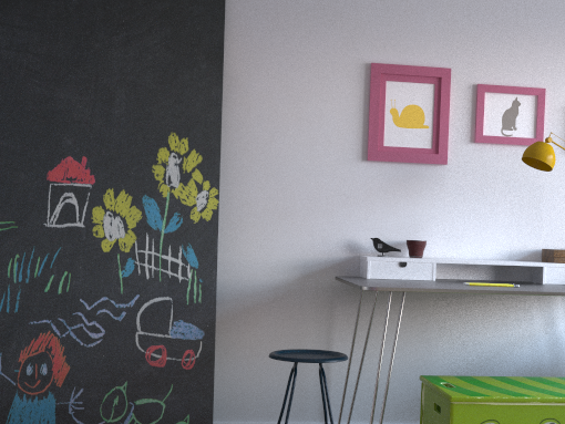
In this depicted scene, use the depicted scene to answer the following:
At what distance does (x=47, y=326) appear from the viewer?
418 centimetres

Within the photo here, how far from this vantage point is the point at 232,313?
4.42m

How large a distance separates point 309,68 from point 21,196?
1359 millimetres

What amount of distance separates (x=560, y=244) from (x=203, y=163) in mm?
1704

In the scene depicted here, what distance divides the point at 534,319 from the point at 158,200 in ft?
5.96

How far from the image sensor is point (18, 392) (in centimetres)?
414

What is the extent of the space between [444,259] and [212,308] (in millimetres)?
1038

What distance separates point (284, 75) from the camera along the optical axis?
4451 mm

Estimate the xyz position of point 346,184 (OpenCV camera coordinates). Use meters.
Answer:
(0.29, -0.13, 4.47)

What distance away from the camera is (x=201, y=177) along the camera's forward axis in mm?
4300

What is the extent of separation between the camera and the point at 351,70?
14.7 ft

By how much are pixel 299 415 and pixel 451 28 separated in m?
1.91

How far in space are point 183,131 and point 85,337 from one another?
968 millimetres

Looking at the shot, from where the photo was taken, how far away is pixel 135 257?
4240 mm

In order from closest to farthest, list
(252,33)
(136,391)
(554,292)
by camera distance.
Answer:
1. (554,292)
2. (136,391)
3. (252,33)

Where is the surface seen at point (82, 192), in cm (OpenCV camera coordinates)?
(-84, -8, 425)

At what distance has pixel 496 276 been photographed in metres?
4.50

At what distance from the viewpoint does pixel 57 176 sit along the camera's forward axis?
4.25 metres

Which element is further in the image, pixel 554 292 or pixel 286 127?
pixel 286 127

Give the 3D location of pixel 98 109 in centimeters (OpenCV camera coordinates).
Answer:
(-78, -43, 430)

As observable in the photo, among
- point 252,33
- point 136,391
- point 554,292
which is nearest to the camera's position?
point 554,292

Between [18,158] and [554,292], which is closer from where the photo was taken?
[554,292]
